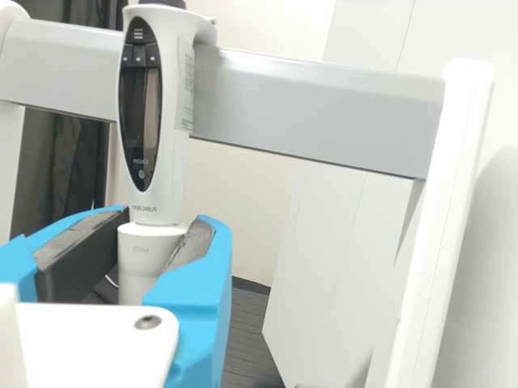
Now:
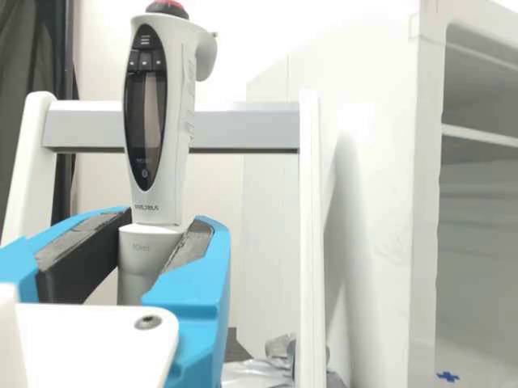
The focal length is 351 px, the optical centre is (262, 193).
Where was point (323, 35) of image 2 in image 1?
out of view
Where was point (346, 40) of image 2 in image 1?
out of view
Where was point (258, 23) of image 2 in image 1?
out of view
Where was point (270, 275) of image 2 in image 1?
[318, 294]
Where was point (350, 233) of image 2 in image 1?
[474, 327]
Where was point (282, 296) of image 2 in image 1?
[329, 334]
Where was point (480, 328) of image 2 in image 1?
out of view
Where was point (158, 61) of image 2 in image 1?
moved
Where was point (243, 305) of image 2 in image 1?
[276, 301]
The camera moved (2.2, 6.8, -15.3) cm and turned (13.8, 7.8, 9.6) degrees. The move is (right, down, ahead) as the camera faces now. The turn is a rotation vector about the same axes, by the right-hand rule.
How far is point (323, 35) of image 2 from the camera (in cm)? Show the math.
In image 1: out of view, so can't triangulate
Depth ≈ 39.8 cm
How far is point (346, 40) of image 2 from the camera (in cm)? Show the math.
In image 1: out of view, so can't triangulate
Depth ≈ 36.3 cm
